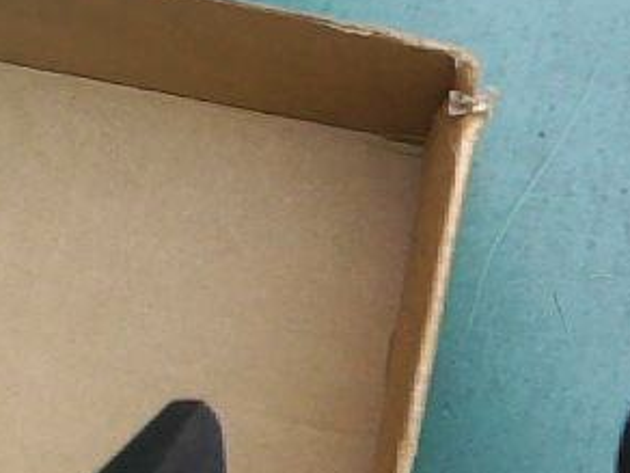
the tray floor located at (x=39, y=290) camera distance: 34 centimetres
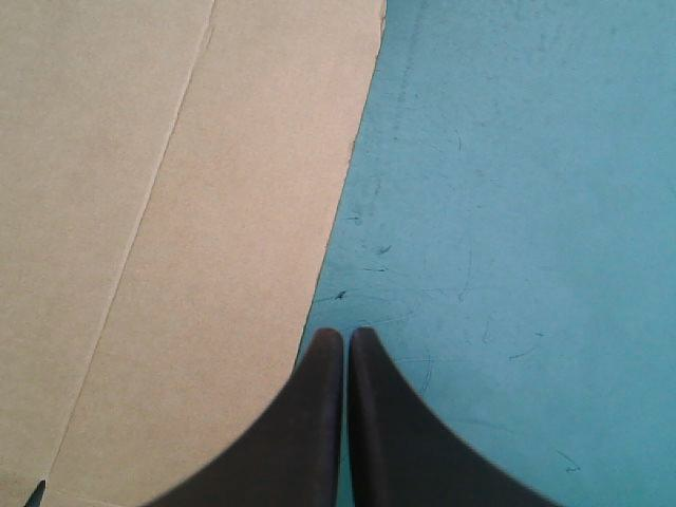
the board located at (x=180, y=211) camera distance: 28 centimetres
